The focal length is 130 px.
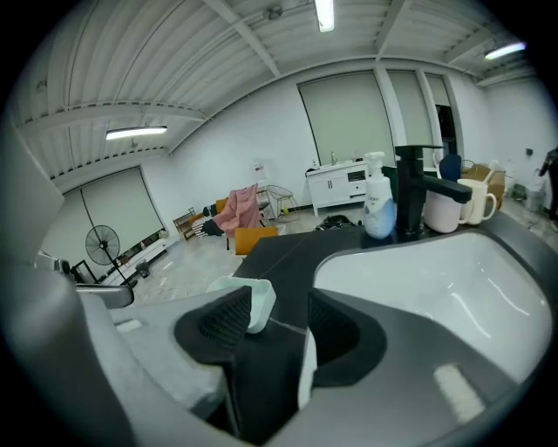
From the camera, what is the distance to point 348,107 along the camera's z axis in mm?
1849

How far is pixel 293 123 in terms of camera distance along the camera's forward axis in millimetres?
2187

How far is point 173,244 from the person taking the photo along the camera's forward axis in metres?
3.193

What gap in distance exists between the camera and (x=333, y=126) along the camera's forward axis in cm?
208.1

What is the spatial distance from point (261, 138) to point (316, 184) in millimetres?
1550

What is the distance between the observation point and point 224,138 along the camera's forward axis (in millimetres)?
2609

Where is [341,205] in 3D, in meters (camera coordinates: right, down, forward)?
(1.167, -0.358, 2.406)

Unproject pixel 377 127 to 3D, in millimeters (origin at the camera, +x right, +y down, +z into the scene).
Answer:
(1834, -1838, 1847)

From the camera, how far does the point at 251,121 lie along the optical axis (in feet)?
7.659

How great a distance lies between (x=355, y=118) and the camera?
1.900m

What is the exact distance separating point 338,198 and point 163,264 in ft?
12.329

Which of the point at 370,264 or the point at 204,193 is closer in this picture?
the point at 370,264

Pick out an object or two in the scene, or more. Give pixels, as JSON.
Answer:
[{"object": "tray", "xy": [254, 302]}]

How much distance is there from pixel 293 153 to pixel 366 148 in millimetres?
1449

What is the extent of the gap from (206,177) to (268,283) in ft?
12.484

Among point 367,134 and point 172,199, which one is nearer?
point 367,134

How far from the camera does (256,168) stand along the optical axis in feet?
8.176

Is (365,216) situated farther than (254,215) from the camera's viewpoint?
No
